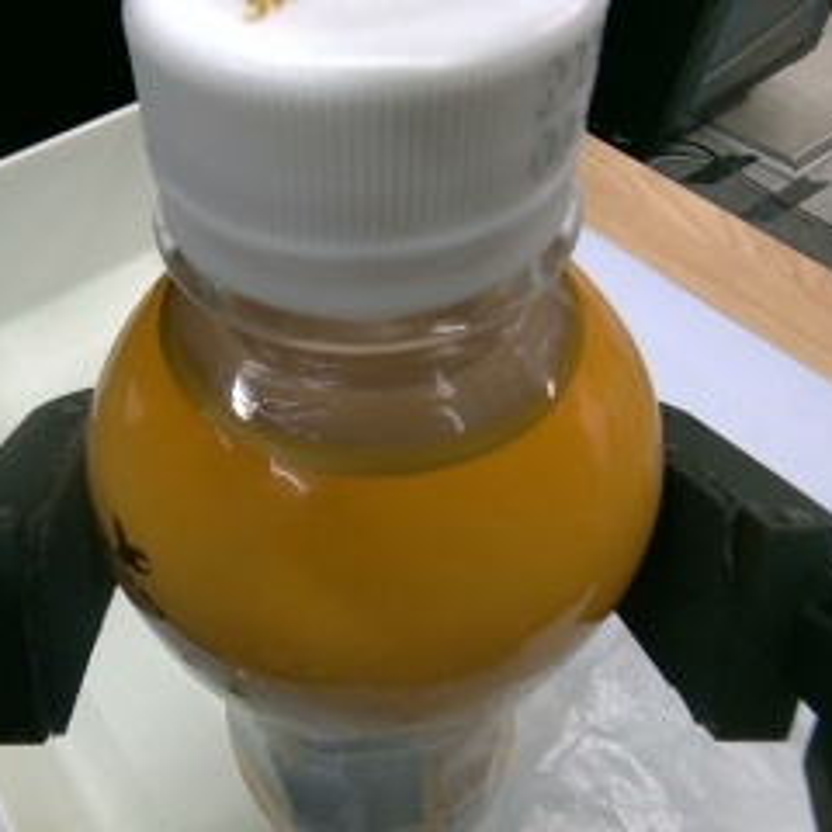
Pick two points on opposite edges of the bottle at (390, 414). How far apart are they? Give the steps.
Physical size ≈ 6.0 cm
Opposite edges: (91, 414), (656, 414)
Size in pixels = 656 - 91 = 565 px
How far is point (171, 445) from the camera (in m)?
0.072
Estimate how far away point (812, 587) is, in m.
0.072
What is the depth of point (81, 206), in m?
0.366
